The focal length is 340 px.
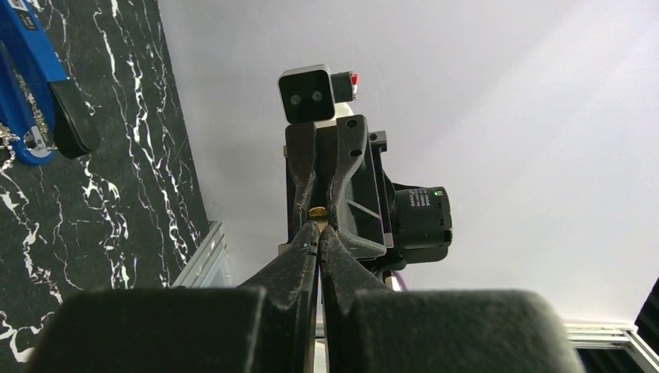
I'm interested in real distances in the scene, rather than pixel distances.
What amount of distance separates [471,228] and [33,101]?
0.72 meters

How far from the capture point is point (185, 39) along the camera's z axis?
0.56 m

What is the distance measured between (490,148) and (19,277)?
690 mm

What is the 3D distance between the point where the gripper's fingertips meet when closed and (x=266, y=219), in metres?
0.58

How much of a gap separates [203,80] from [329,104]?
0.41 metres

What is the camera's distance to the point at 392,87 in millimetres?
587

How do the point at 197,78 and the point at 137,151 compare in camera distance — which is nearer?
the point at 137,151

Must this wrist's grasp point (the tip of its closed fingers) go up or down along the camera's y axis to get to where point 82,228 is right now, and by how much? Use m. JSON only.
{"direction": "down", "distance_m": 0.025}

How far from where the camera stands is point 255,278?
0.274 feet

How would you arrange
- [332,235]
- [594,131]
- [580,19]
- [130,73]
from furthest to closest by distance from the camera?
[594,131] → [580,19] → [130,73] → [332,235]

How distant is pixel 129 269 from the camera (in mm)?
438

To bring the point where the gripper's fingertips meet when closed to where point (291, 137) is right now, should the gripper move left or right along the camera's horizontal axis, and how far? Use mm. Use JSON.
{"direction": "left", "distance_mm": 20}

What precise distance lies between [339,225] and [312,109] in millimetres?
150

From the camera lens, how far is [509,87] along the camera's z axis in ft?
1.90

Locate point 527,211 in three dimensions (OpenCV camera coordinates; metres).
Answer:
(0.418, 0.045, 0.684)

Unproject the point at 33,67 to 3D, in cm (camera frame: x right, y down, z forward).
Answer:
(-23.3, -9.8, 26.6)

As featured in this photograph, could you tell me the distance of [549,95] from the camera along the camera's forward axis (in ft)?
1.91

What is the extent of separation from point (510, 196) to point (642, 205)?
267 mm

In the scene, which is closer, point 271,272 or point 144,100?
point 271,272

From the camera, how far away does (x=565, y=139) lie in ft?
2.02

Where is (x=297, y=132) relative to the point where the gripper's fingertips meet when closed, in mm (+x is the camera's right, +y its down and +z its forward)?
(-17, -60, 97)

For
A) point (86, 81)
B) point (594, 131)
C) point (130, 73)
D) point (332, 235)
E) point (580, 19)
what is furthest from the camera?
point (594, 131)

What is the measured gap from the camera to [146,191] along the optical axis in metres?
0.48

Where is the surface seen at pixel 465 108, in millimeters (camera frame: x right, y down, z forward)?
(254, -145, 597)

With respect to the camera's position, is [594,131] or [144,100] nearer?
[144,100]

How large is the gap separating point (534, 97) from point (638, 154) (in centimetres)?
24.3

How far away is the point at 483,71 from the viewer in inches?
22.44
